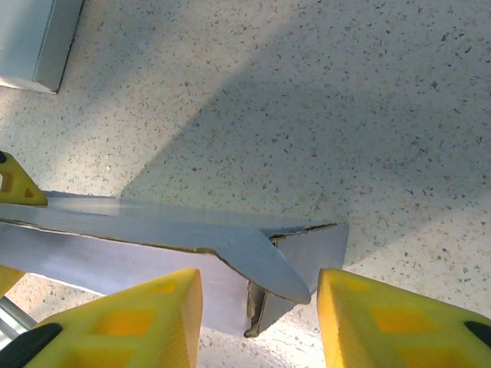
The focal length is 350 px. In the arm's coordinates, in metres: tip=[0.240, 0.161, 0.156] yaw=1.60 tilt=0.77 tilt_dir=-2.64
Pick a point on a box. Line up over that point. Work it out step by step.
Box: pixel (24, 4)
Where the gripper would land: (265, 284)
Gap right in the picture: about -0.314 m
Gap up in the picture: about 0.251 m
Picture right, in the arm's axes = (cos(yaw), sin(yaw)) = (cos(1.60), sin(1.60)) = (-0.029, 1.000)
Picture up, in the arm's axes = (-sin(yaw), cos(yaw)) = (-1.000, -0.029)
Move = gap right * picture right + gap up * picture up = -0.314 * (-0.029, 1.000) + 0.251 * (-1.000, -0.029) = (-0.242, -0.321) m
Target = tip + move = (0.240, 0.161) + (-0.242, -0.321) = (-0.002, -0.160) m
Distance to move = sqrt((-0.242)^2 + (-0.321)^2) = 0.402 m
Lined up to begin with (within 0.02 m)? 0.402 >= 0.02, so no
